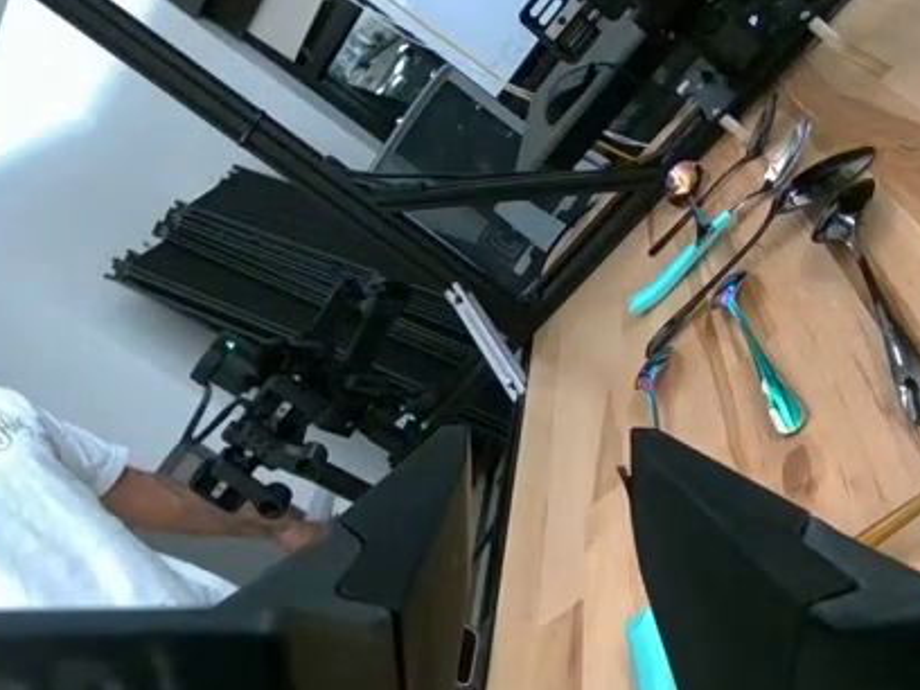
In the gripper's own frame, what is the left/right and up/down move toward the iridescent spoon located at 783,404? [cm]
Go 14.0 cm right and 11.4 cm down.
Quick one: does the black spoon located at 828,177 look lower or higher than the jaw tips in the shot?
In the shot, the black spoon located at 828,177 appears higher than the jaw tips.
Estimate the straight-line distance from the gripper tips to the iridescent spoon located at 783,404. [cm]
30.1 cm, roughly.
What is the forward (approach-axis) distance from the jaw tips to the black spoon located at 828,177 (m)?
The black spoon located at 828,177 is 0.376 m ahead.
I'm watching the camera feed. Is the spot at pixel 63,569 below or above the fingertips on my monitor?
In the photo, the spot at pixel 63,569 is below the fingertips.
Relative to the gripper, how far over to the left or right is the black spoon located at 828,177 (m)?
0.206 m right, roughly.
